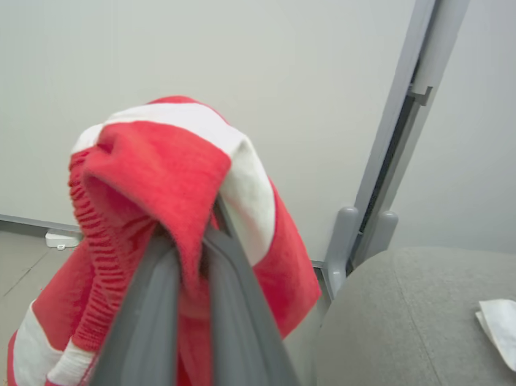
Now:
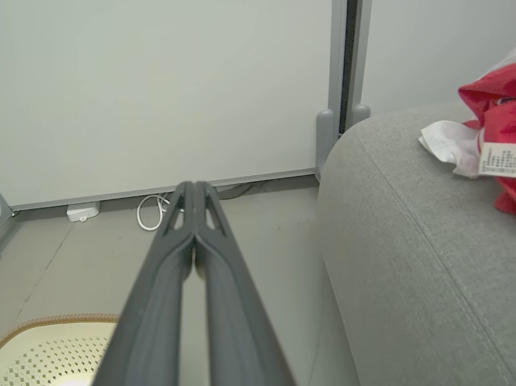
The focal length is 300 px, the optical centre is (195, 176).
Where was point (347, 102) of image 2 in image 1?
[375, 204]
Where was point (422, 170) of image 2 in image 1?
[477, 364]
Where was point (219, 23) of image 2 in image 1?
[262, 91]
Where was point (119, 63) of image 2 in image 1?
[145, 102]
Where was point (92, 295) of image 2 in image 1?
hidden
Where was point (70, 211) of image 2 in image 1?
[49, 235]
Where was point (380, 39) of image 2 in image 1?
[427, 151]
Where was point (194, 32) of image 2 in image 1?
[233, 93]
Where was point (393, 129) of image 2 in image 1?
[441, 282]
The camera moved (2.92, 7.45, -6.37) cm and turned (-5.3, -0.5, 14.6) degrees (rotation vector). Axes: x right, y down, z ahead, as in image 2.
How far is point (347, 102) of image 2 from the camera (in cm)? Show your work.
Same point in image 1: (375, 204)
Lens distortion: small
Corrected for the turn = (375, 204) rotated by (5.3, 0.5, -14.6) degrees = (377, 130)
Parallax in x = 377 - 347 = 30 px
Pixels from centre = 377 - 195 = 182 px
Depth = (focal length × move right - pixels from centre × move ahead) / parallax = (300 × 2.92 - 182 × (-6.37)) / 30 = (876 - (-1159.34)) / 30 = 2035.34 / 30 = 67.8 cm
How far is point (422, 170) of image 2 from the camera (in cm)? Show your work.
Same point in image 1: (477, 364)
Lens distortion: too large to triangulate
Depth by eye ≈ 30.0 cm
